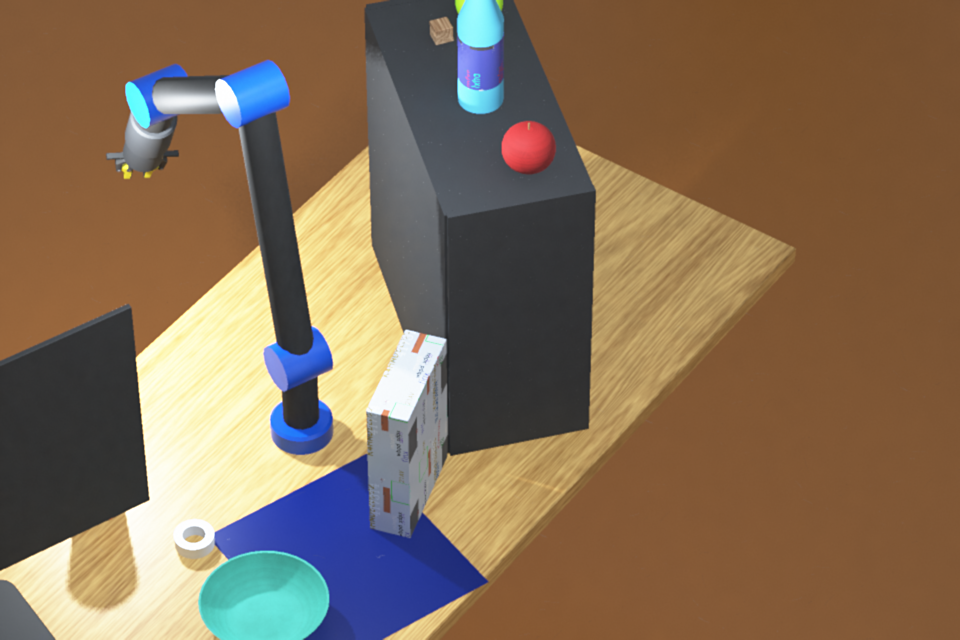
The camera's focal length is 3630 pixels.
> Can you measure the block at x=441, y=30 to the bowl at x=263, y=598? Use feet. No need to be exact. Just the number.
3
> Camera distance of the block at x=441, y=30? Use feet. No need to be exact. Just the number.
16
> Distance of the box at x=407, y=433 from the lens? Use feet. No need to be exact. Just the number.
15
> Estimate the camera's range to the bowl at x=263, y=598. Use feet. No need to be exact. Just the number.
16
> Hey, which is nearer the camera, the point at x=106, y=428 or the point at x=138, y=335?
point at x=106, y=428
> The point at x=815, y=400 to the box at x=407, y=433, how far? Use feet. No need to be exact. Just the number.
4
